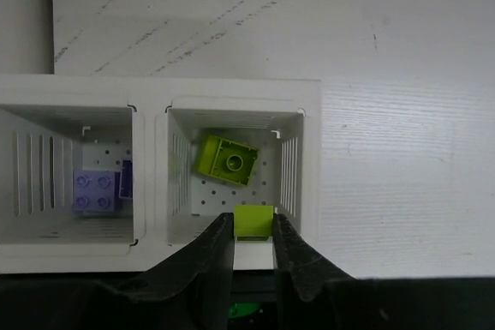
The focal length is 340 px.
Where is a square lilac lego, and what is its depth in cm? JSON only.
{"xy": [96, 187], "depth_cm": 26.1}
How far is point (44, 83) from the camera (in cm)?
17.6
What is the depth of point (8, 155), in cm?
18.7
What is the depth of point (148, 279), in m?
0.077
